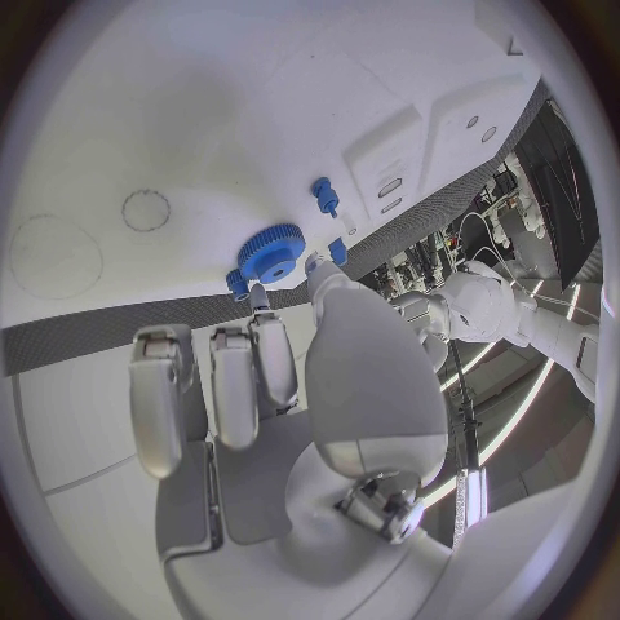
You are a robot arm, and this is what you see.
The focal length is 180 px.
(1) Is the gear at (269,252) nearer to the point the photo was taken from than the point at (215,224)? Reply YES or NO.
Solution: NO
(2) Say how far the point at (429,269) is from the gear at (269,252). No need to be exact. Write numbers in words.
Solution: seventy-six centimetres
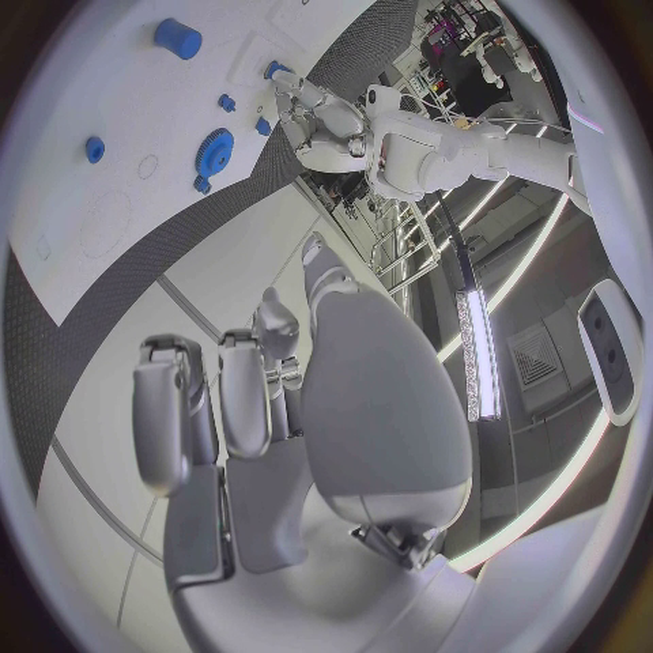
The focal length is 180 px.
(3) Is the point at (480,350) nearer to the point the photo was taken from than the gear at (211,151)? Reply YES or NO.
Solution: NO
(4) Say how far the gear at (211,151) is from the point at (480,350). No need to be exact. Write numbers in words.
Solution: seventy-nine centimetres
